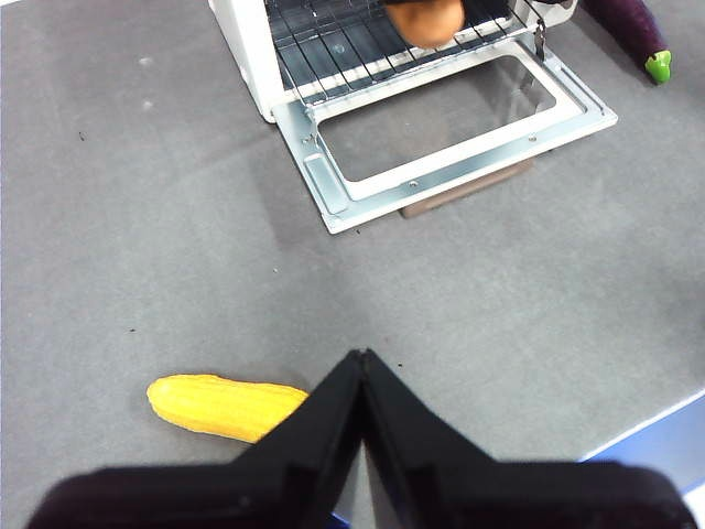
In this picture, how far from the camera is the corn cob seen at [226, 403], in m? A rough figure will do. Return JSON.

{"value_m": 0.37}

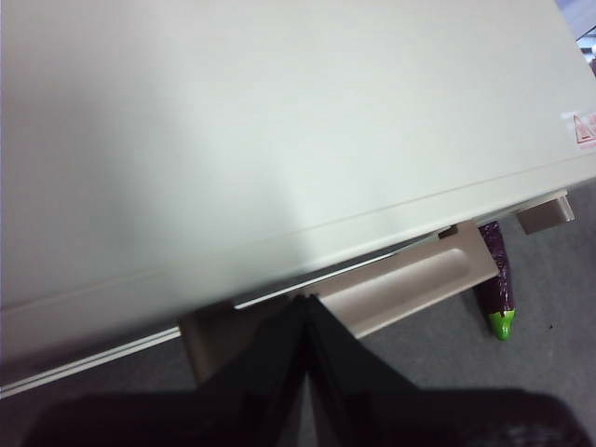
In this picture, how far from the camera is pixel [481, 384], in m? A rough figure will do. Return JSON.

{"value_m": 0.40}

